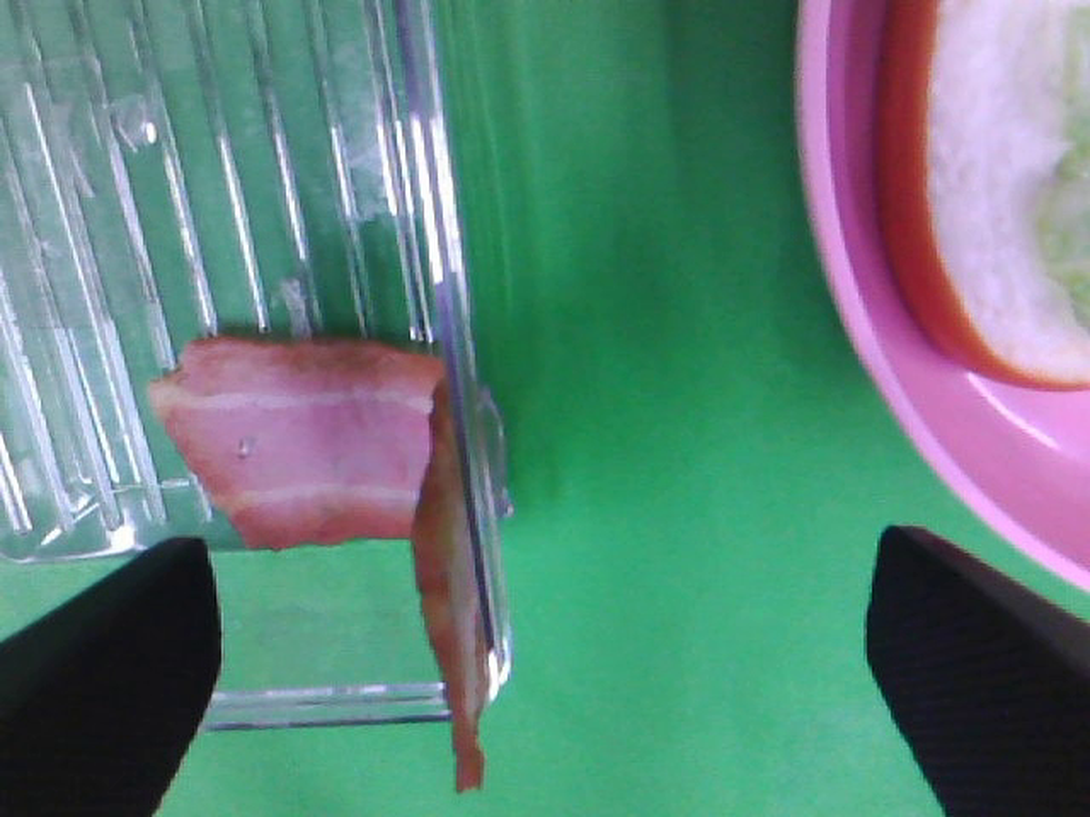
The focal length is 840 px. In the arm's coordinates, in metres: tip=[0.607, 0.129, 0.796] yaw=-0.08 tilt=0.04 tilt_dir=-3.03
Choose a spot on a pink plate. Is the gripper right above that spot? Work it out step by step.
Pink plate: pixel (1009, 446)
Where the gripper would land: (547, 413)
Offset right in the picture ≈ 0.087 m
Offset up in the picture ≈ 0.004 m
Picture right, in the arm's axes = (cos(yaw), sin(yaw)) = (cos(-0.08), sin(-0.08)) = (0.997, -0.080)
Picture up, in the arm's axes = (-sin(yaw), cos(yaw)) = (0.080, 0.997)
Move = offset right × picture right + offset up × picture up = 0.087 × (0.997, -0.080) + 0.004 × (0.080, 0.997) = (0.087, -0.003) m
New position = tip + move = (0.607, 0.129) + (0.087, -0.003) = (0.694, 0.126) m
Distance to move = √(0.087² + (-0.003)²) = 0.087 m
Lined up (within 0.02 m)? 0.087 ≥ 0.02, so no
